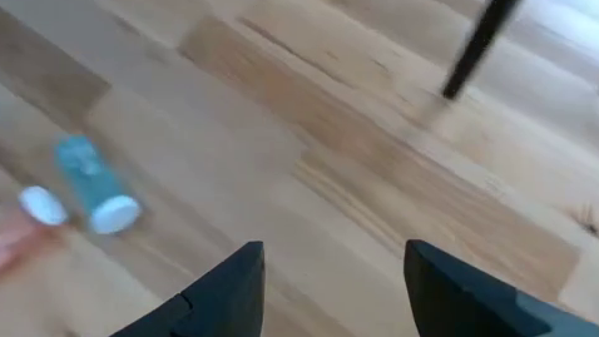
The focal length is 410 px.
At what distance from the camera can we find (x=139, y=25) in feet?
0.97

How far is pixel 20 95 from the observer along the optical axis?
282mm

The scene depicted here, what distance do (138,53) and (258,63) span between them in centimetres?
8.6

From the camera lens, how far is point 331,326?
0.23 metres

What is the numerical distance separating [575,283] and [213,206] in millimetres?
217

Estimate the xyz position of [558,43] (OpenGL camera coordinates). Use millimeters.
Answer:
(174, 84, -273)

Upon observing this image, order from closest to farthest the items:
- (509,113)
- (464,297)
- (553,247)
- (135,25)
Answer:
(464,297) < (553,247) < (509,113) < (135,25)

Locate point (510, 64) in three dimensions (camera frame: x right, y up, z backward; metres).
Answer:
(0.140, 0.069, -0.270)

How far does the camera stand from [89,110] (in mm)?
275

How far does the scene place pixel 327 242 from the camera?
240mm

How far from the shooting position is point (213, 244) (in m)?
0.24

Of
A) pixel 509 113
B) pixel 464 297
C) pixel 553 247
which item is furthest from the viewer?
pixel 509 113

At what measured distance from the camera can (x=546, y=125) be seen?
25.6cm

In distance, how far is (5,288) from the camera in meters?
0.24

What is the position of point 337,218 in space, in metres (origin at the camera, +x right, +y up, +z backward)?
(0.023, -0.030, -0.245)

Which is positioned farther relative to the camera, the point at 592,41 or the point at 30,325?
the point at 592,41

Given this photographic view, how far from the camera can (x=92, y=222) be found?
231 mm

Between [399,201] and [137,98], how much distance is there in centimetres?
18.6

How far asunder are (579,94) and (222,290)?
11.01 inches

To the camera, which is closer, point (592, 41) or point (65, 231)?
point (65, 231)

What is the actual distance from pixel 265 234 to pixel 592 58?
24.5 centimetres

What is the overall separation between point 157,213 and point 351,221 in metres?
0.12

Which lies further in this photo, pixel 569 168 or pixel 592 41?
pixel 592 41
